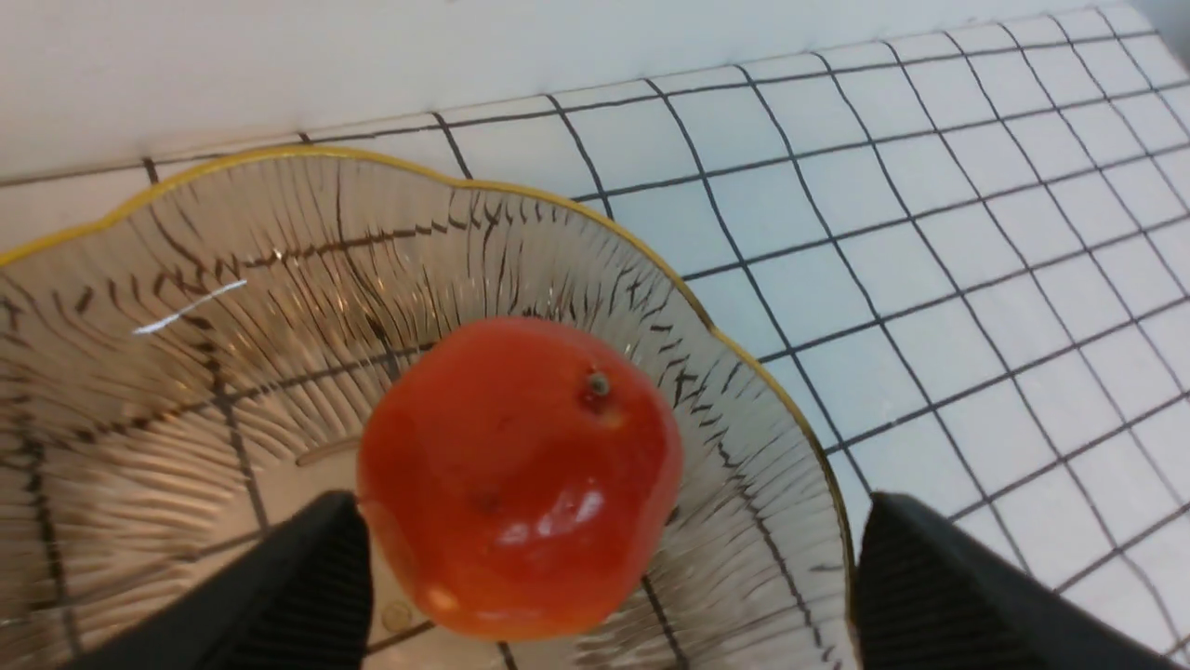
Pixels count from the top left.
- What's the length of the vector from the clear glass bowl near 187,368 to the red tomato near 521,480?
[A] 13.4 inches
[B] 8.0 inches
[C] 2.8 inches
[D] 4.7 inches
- D
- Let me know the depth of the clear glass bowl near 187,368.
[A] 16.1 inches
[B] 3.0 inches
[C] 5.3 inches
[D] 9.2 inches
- D
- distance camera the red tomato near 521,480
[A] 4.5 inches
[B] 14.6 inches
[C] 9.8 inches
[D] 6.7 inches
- D
